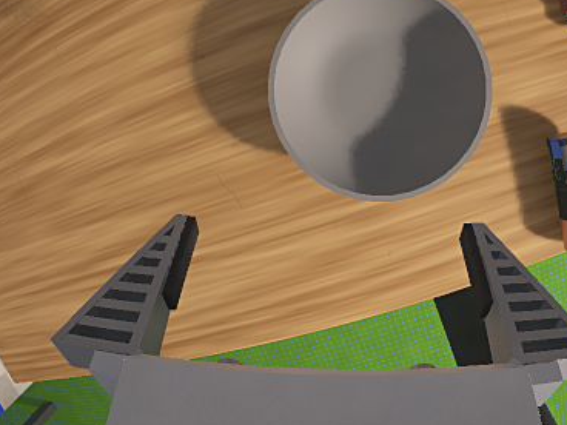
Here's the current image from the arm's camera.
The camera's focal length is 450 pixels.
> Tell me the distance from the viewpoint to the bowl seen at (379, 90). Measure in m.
0.216 meters.
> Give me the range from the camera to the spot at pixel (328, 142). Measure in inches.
Roughly 8.8 inches from the viewpoint.
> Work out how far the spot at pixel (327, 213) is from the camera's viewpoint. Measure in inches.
Close to 9.5 inches.
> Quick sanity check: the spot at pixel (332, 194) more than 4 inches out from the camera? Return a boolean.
True
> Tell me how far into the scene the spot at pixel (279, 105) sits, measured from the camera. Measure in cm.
Estimated at 20.8 centimeters.
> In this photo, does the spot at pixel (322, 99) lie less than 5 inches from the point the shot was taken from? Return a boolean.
False
